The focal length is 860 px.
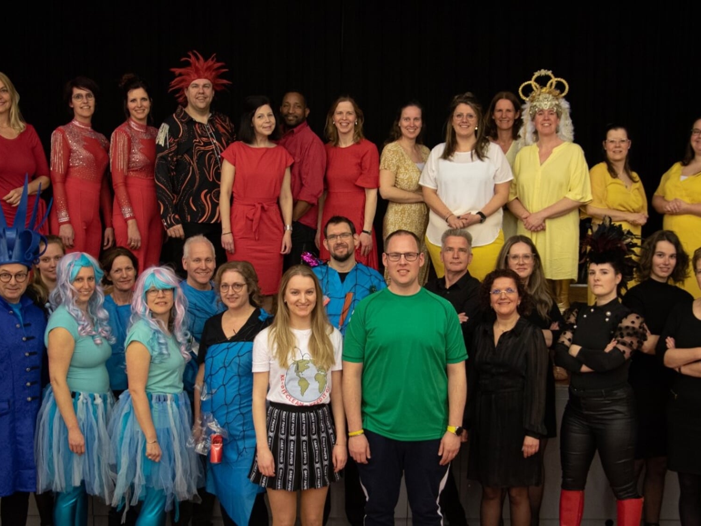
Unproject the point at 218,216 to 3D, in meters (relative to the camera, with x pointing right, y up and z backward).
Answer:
(-0.74, 0.26, -4.91)

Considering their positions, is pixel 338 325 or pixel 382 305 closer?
pixel 382 305

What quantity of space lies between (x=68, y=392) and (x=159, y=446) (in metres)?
0.43

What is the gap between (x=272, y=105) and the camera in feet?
16.0

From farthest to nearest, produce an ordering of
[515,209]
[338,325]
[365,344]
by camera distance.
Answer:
[515,209], [338,325], [365,344]

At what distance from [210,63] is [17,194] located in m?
1.29

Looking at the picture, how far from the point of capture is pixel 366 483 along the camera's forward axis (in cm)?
351

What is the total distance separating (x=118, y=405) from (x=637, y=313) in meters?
2.30

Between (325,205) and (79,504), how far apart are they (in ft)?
7.20

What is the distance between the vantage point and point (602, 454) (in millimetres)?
3664

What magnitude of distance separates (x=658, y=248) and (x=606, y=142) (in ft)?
3.44

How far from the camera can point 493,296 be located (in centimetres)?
365

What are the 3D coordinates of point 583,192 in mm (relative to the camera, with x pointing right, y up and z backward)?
(1281, 389, -4713)

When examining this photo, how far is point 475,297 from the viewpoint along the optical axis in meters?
3.99

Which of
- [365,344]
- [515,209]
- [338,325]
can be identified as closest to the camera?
[365,344]

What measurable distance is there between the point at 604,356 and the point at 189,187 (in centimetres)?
248

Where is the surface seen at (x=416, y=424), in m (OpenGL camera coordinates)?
(0.26, -0.64, -3.42)

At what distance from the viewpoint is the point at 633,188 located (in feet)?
16.2

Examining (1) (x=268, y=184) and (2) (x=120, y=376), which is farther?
(1) (x=268, y=184)

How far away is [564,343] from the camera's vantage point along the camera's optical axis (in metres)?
3.73

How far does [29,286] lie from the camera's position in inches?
155

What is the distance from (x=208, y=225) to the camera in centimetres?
492

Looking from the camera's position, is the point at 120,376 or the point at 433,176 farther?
the point at 433,176
